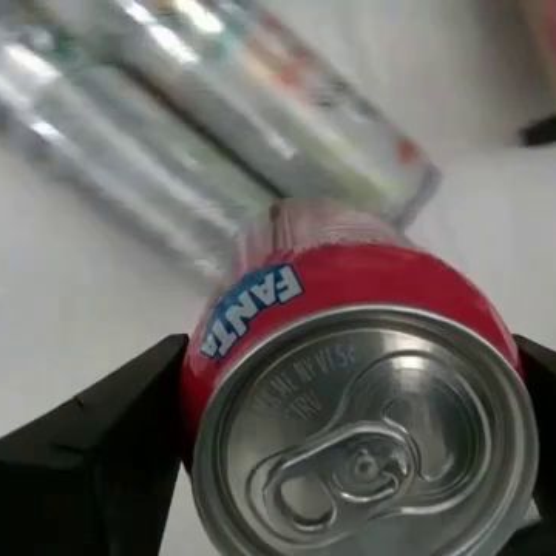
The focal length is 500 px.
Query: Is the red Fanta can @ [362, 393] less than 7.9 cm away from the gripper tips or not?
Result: Yep.
